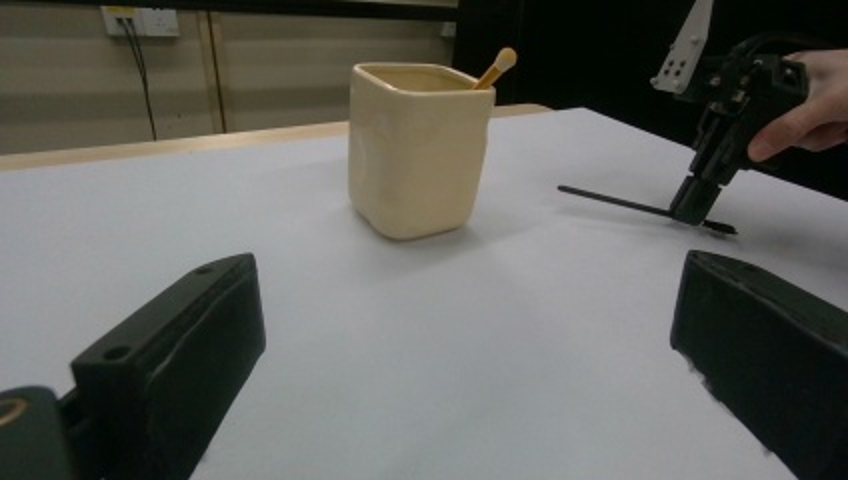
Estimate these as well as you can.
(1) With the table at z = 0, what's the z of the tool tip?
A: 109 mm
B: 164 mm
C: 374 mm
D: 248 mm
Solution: A: 109 mm
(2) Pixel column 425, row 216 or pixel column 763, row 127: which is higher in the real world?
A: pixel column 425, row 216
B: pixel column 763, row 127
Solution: B: pixel column 763, row 127
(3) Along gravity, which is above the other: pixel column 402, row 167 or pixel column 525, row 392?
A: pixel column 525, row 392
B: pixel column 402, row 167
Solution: B: pixel column 402, row 167
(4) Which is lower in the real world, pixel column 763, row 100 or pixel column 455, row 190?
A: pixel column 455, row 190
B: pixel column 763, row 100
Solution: A: pixel column 455, row 190
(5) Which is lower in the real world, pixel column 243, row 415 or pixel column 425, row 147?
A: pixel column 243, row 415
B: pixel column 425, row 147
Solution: A: pixel column 243, row 415
